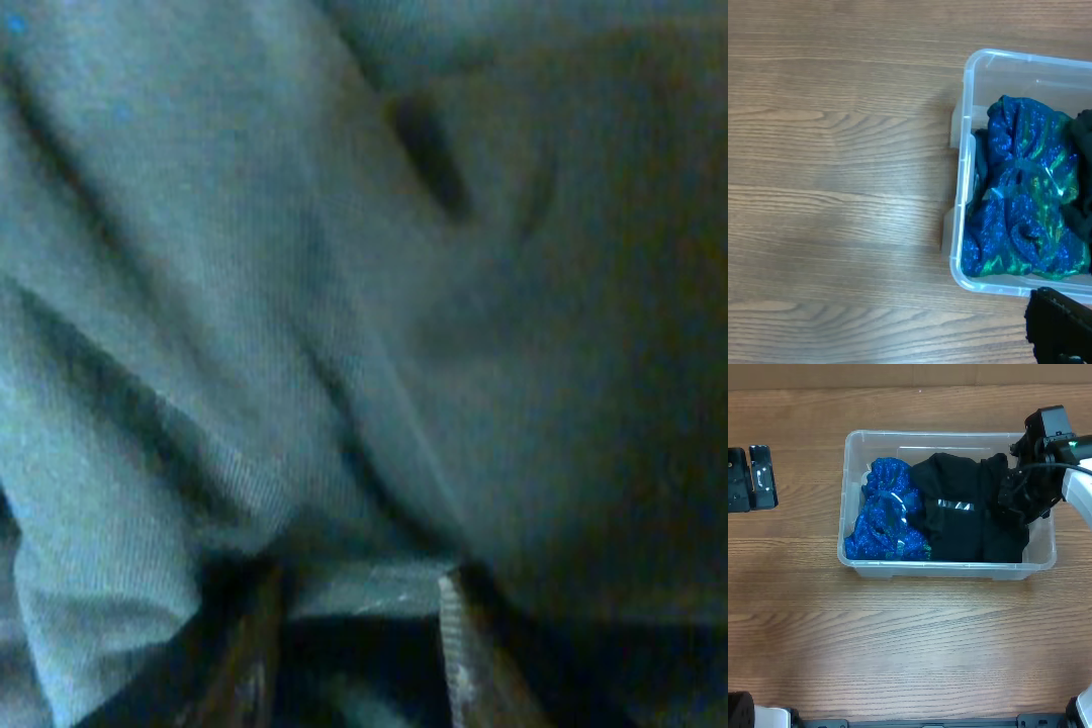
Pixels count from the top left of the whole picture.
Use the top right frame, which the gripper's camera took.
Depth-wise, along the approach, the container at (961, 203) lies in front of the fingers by 24 cm.
